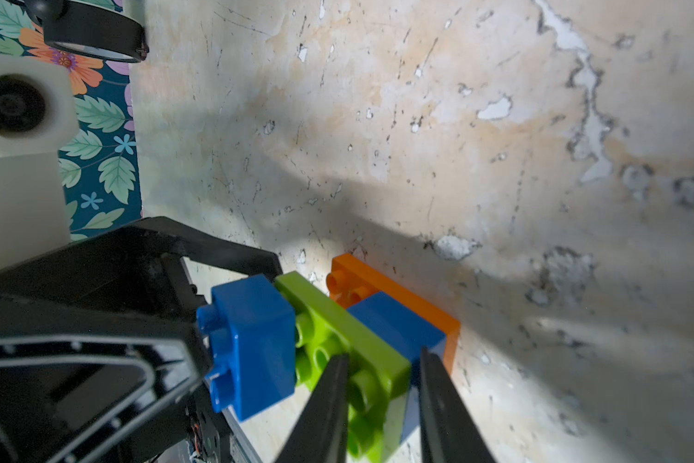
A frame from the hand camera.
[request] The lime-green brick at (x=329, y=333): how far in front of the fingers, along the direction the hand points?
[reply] 0.6 centimetres
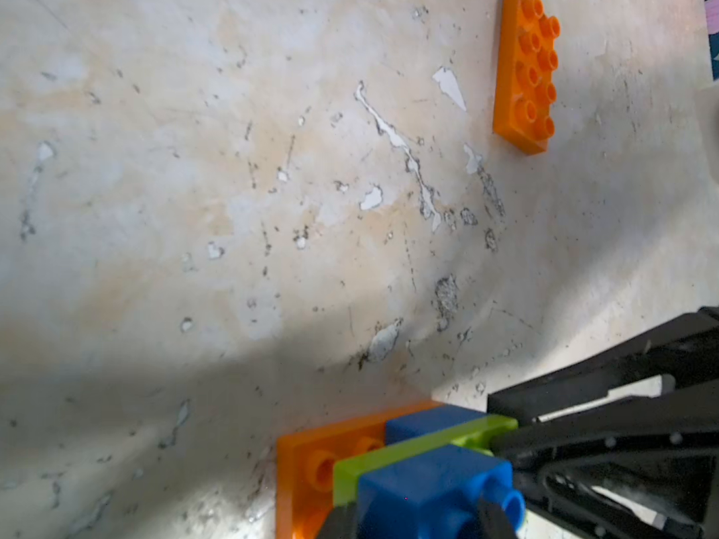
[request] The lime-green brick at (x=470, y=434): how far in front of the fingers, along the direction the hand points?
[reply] 2.3 centimetres
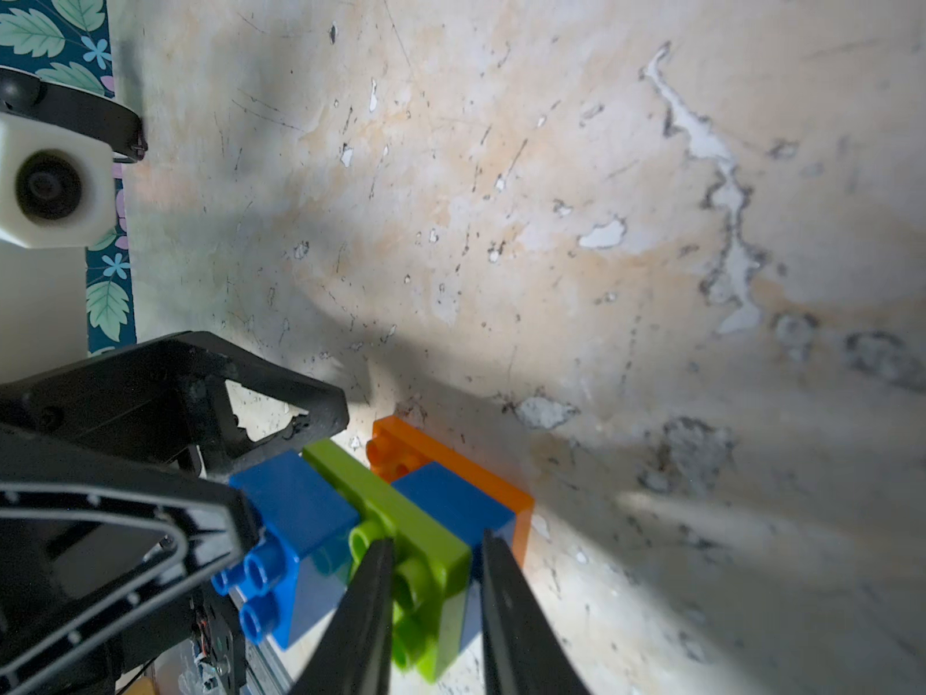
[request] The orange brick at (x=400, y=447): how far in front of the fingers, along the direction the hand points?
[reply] 3.7 centimetres
